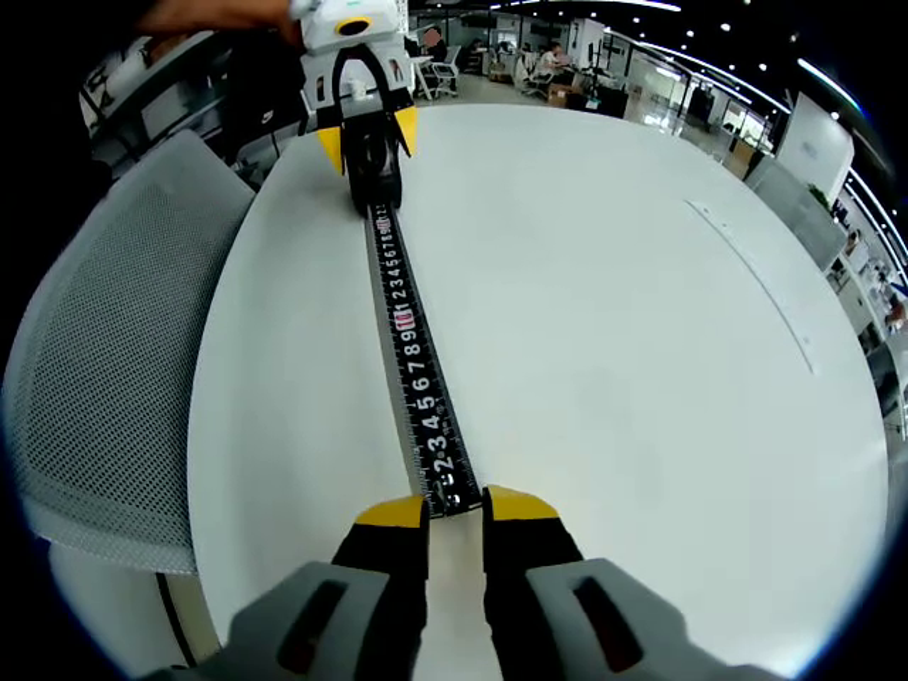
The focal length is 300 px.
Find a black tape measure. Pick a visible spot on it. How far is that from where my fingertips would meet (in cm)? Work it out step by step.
Where the fingertips would meet: pixel (468, 487), depth ≈ 12.5 cm
Black tape measure: pixel (443, 468), depth ≈ 11.9 cm
Ahead = object depth − fingertip depth = 11.9 − 12.5 = -0.6 cm
Right of the fingertips ≈ -1.1 cm
Down from the fingertips ≈ -1.2 cm
Straight-line distance = √(ahead² + right² + down²) = √((-0.6)² + (-1.1)² + (-1.2)²) = 1.7 cm
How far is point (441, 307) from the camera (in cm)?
18.4
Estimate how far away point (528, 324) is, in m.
0.18
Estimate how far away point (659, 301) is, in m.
0.19
